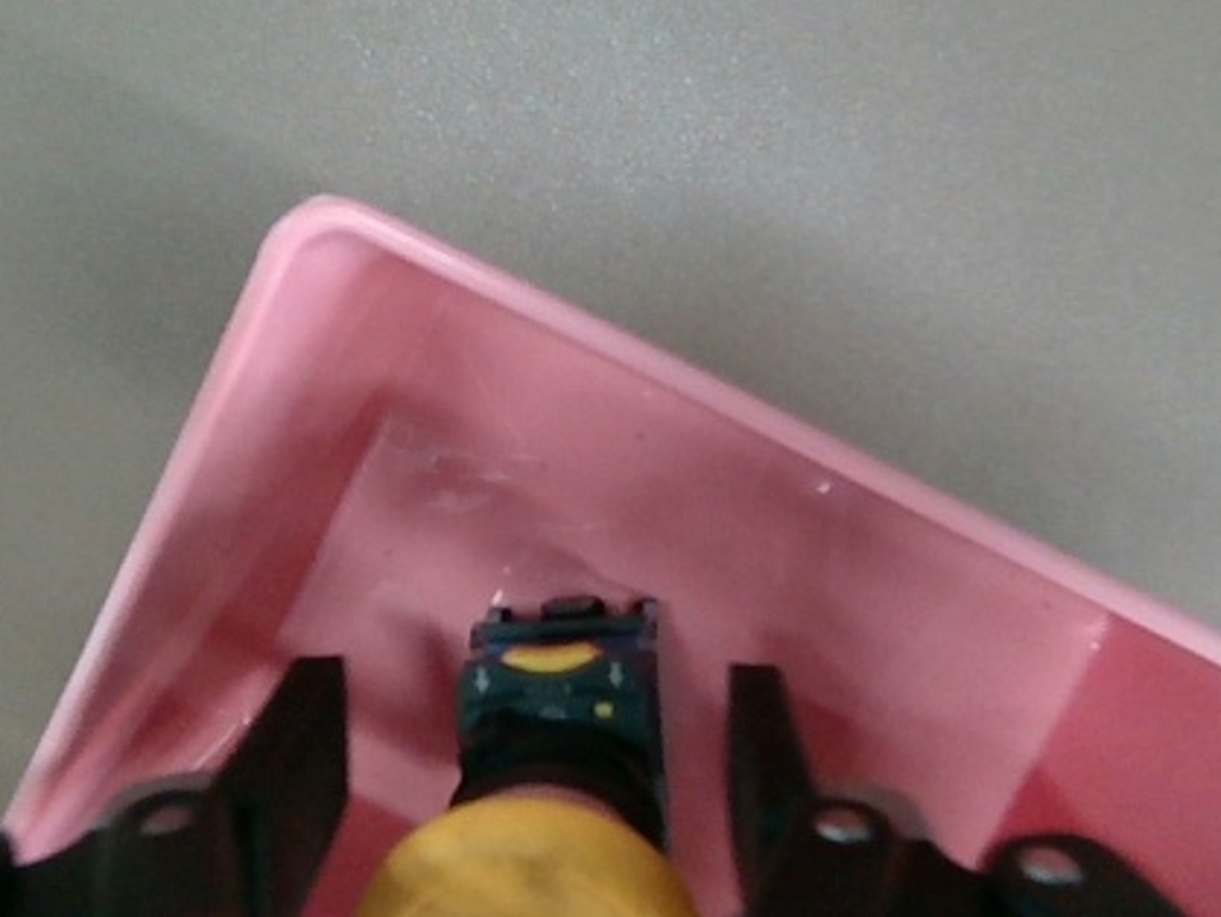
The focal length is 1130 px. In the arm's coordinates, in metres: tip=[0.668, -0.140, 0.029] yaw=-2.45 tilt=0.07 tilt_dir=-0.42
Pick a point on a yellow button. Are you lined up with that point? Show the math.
Yellow button: pixel (524, 900)
Where the gripper would land: (543, 725)
Error right in the picture ≈ 0.002 m
Error up in the picture ≈ 0.002 m
Picture right, in the arm's axes = (cos(yaw), sin(yaw)) = (cos(-2.45), sin(-2.45)) = (-0.770, -0.638)
Picture up, in the arm's axes = (-sin(yaw), cos(yaw)) = (0.638, -0.770)
Move = error right × picture right + error up × picture up = 0.002 × (-0.770, -0.638) + 0.002 × (0.638, -0.770) = (0.000, -0.003) m
Goal = tip + move = (0.668, -0.140) + (0.000, -0.003) = (0.668, -0.143) m
Distance to move = √(0.000² + (-0.003)²) = 0.003 m
Lined up (within 0.02 m)? 0.003 < 0.02, so yes
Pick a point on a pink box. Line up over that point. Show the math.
Pink box: pixel (419, 442)
Where the gripper would land: (543, 725)
Error right in the picture ≈ -0.024 m
Error up in the picture ≈ 0.037 m
Picture right, in the arm's axes = (cos(yaw), sin(yaw)) = (cos(-2.45), sin(-2.45)) = (-0.770, -0.638)
Picture up, in the arm's axes = (-sin(yaw), cos(yaw)) = (0.638, -0.770)
Move = error right × picture right + error up × picture up = -0.024 × (-0.770, -0.638) + 0.037 × (0.638, -0.770) = (0.042, -0.013) m
Goal = tip + move = (0.668, -0.140) + (0.042, -0.013) = (0.710, -0.153) m
Distance to move = √(0.042² + (-0.013)²) = 0.044 m
Lined up already (within 0.02 m)? 0.044 ≥ 0.02, so no
